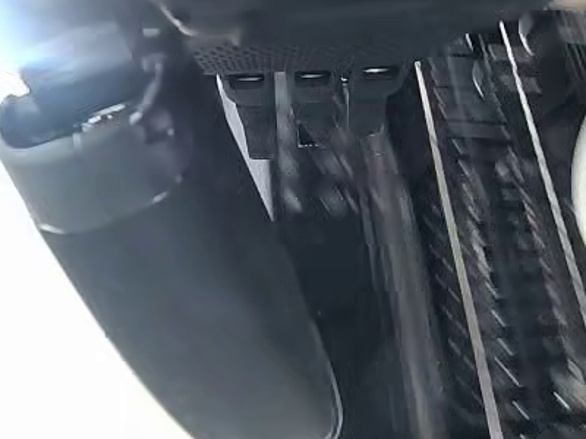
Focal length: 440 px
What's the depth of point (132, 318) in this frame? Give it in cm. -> Its depth is about 6.9 cm.
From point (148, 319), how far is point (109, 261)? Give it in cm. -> 1.3 cm or so.
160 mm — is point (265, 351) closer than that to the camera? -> yes
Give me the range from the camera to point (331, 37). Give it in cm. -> Its depth is about 6.2 cm.
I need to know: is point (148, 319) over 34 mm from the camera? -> yes
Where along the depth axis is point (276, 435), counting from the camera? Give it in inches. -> 3.5 in or so.
